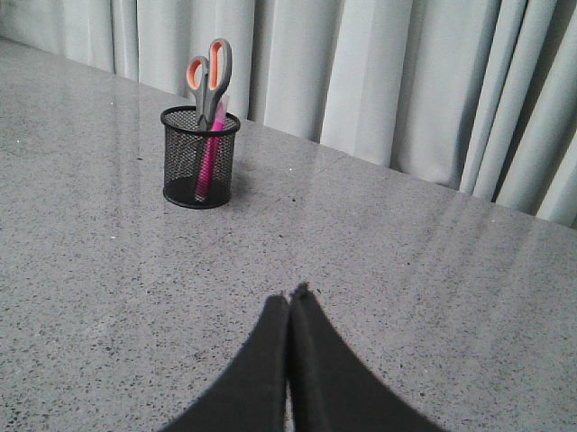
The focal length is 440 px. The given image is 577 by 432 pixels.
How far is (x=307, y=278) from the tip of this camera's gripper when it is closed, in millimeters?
312

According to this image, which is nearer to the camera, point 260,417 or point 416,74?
point 260,417

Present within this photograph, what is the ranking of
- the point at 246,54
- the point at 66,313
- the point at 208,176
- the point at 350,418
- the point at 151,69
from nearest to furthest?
the point at 350,418, the point at 66,313, the point at 208,176, the point at 246,54, the point at 151,69

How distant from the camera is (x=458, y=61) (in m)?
0.65

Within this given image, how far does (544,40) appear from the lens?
0.60 meters

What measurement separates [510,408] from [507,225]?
32.0cm

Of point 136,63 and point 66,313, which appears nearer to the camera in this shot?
point 66,313

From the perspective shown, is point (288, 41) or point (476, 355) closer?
point (476, 355)

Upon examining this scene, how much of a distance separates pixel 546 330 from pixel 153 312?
0.35m

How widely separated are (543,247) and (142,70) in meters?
0.79

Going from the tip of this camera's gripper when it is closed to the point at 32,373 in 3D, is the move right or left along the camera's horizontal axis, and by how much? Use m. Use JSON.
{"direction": "left", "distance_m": 0.171}

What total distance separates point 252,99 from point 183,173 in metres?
0.39

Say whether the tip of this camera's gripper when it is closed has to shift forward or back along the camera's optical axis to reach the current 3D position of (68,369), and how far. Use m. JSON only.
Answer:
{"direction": "forward", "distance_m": 0.183}

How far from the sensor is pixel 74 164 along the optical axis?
56.5cm

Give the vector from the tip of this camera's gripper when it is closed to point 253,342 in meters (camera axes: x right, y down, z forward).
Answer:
(-0.008, -0.005, -0.030)

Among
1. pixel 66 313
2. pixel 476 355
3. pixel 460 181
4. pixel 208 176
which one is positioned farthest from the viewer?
pixel 460 181

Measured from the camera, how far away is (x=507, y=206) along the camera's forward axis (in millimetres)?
676

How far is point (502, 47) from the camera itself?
60.7 cm

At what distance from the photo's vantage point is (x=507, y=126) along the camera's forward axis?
642 millimetres

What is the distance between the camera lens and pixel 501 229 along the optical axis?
583 mm

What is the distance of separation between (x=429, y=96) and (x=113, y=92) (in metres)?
0.58

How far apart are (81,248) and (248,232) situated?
164 mm

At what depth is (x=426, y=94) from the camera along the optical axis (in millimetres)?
692

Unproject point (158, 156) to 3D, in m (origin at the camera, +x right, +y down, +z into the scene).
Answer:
(-0.189, -0.072, 0.625)

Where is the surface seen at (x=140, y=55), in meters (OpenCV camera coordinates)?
(-0.309, -0.309, 0.906)

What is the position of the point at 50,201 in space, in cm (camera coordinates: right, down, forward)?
(-26.0, -0.6, 48.1)

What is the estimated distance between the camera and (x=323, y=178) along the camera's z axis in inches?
25.33
